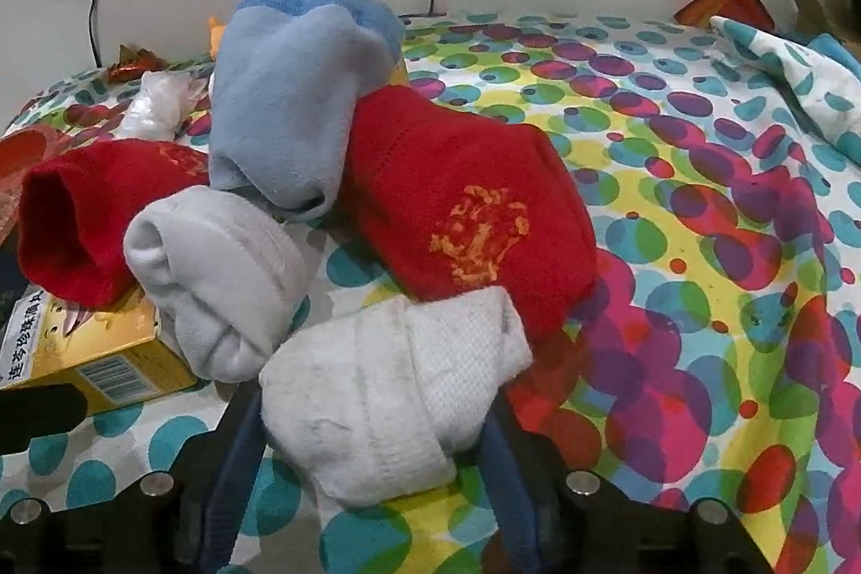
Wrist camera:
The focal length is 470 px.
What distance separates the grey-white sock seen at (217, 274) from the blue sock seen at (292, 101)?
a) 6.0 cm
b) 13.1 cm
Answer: a) 6.0 cm
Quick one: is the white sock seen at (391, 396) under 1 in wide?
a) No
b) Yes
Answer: a) No
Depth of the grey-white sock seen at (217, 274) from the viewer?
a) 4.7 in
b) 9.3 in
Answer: a) 4.7 in
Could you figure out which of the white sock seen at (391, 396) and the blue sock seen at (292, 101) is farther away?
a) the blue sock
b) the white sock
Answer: a) the blue sock
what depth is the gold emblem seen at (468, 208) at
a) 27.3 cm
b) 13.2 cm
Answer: b) 13.2 cm
